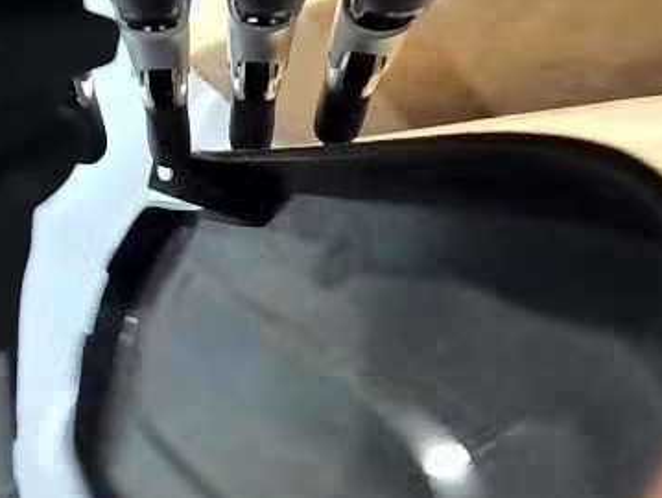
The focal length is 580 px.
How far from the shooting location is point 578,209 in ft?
0.445

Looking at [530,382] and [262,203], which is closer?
[530,382]

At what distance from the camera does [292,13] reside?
0.397ft

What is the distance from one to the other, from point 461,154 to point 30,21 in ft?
0.324

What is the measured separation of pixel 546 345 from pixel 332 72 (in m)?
0.075

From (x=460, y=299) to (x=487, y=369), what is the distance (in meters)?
0.018

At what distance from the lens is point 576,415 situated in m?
0.126

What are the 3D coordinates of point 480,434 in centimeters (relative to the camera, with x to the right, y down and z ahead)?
(3.2, 4.1, 13.6)

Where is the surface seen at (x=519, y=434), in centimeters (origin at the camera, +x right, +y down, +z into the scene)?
(3.9, 3.9, 13.0)

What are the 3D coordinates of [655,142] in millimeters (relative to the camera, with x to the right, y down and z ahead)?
(81, -27, 165)

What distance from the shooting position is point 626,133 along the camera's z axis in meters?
0.171

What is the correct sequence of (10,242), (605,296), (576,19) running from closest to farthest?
(10,242) → (605,296) → (576,19)

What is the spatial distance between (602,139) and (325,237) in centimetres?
7.9

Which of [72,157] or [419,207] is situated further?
[419,207]

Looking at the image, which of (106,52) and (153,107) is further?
(153,107)

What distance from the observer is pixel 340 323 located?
17.0cm

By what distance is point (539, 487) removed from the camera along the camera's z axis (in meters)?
0.124

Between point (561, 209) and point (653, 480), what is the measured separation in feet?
0.182

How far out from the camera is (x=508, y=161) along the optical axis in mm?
128

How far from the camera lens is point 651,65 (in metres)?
0.185

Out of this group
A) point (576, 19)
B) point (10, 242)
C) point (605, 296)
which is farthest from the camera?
point (576, 19)

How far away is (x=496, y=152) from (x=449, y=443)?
0.066 metres

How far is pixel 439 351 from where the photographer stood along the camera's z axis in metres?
0.151
